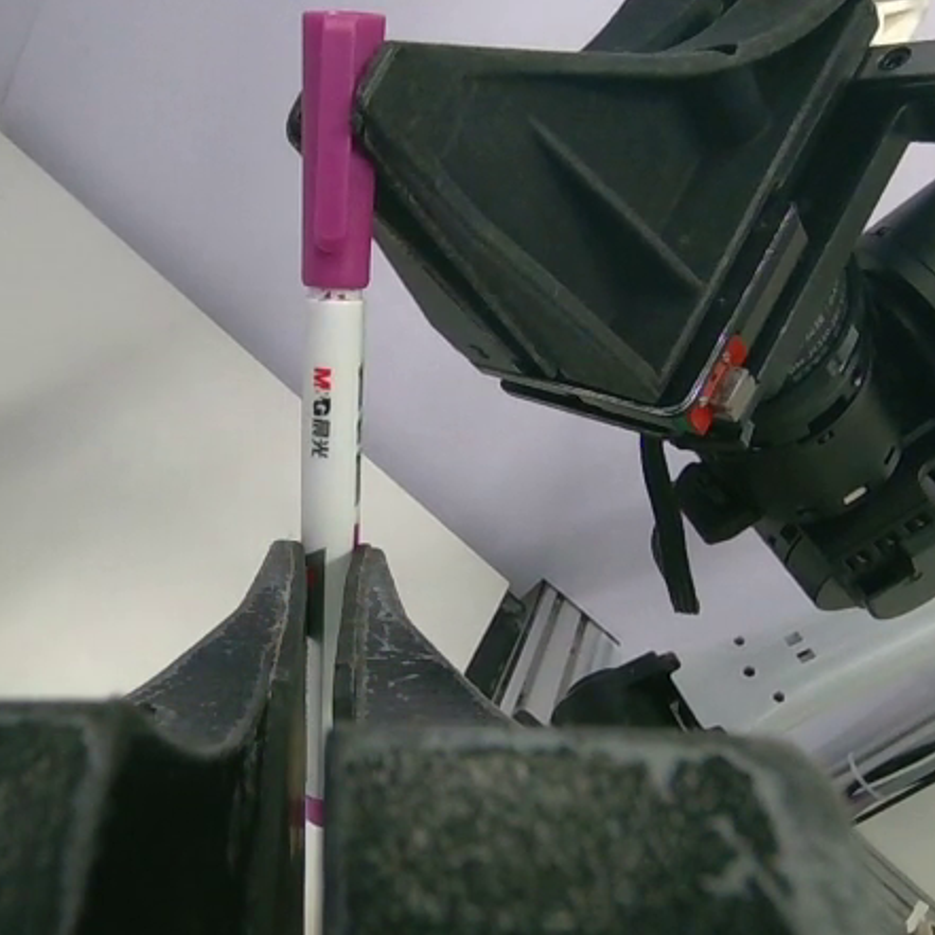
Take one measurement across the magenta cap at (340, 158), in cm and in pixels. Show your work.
Actual span ≈ 3.9 cm
Opposite edges: (337, 289), (344, 13)
Span in pixels = √((344 − 337)² + (289 − 13)²) = 276 px
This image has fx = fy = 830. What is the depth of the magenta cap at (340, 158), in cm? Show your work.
Depth = focal length × actual span / span in pixels = 830 × 3.9 / 276 = 11.7 cm
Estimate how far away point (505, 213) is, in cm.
13.8
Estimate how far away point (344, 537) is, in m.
0.139
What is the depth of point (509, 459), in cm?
74.1
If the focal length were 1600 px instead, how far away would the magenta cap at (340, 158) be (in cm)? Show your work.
Depth = focal length × actual span / span in pixels = 1600 × 3.9 / 276 = 22.6 cm
